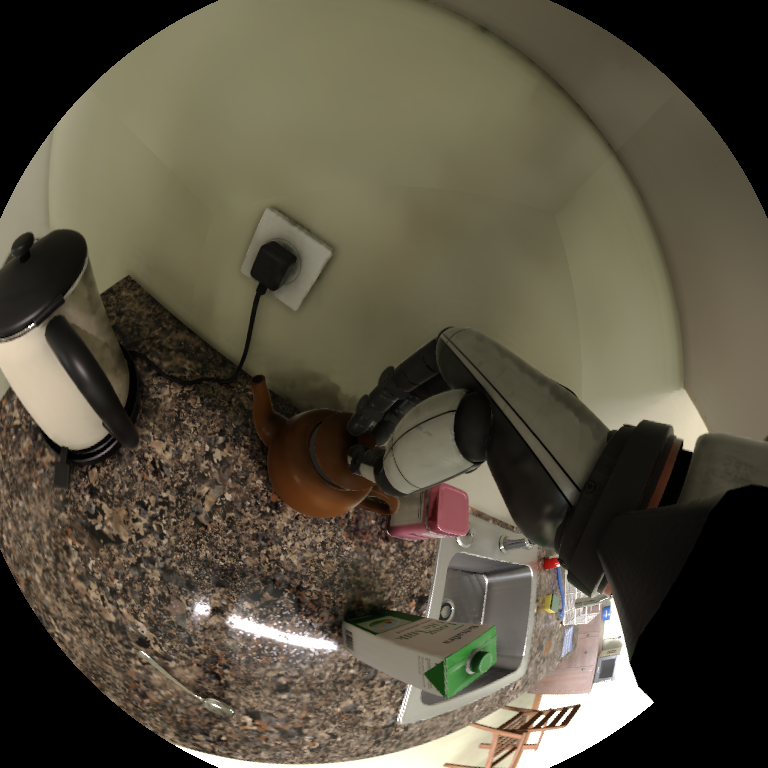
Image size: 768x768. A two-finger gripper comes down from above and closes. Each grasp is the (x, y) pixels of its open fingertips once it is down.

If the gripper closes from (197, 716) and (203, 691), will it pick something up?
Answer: No

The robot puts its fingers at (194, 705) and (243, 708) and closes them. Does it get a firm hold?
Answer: Yes

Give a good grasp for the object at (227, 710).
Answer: [[208, 712], [225, 695]]

